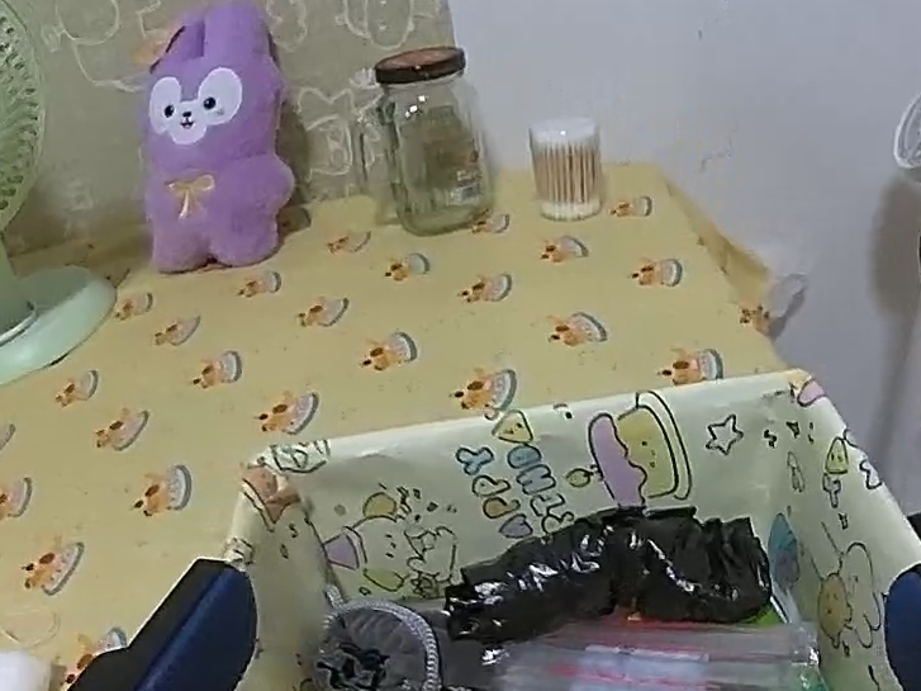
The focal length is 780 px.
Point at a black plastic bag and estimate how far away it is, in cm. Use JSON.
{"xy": [669, 566], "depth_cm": 24.0}
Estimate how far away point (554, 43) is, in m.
0.677
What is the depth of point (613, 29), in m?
0.677
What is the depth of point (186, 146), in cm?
56.8
